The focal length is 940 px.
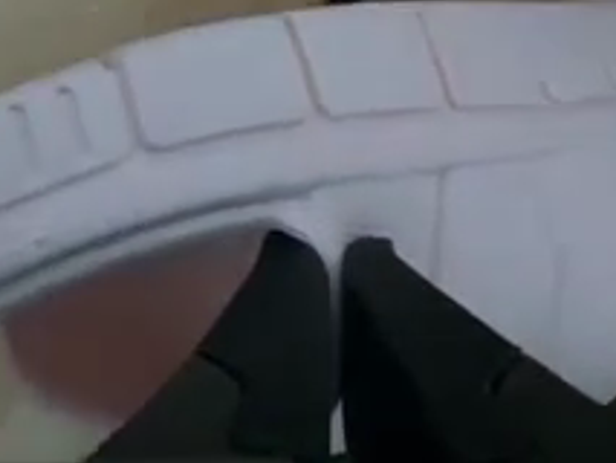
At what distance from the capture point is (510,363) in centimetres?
7.6

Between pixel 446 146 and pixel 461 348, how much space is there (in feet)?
0.122

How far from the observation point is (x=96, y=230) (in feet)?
0.299

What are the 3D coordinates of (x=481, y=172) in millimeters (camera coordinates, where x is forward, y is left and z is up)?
(112, -20, 7)

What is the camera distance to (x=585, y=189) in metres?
0.118

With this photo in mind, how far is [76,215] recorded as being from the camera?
0.091 meters

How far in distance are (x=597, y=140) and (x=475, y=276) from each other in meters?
0.026

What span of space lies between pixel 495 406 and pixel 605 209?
2.28 inches

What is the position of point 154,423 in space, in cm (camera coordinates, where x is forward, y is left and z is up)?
(6.5, 1.1, -1.3)

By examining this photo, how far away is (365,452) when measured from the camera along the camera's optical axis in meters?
0.087

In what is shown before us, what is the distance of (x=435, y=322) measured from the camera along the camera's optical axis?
8.3 cm

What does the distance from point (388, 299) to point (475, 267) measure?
0.085 feet

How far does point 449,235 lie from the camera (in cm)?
10.9

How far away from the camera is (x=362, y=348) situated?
3.37 inches

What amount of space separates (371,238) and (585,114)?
35mm

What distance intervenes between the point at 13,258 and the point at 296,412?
37mm

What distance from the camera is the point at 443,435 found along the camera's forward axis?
6.6 cm

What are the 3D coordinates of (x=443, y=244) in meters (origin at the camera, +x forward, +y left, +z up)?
(0.109, -0.015, -0.001)
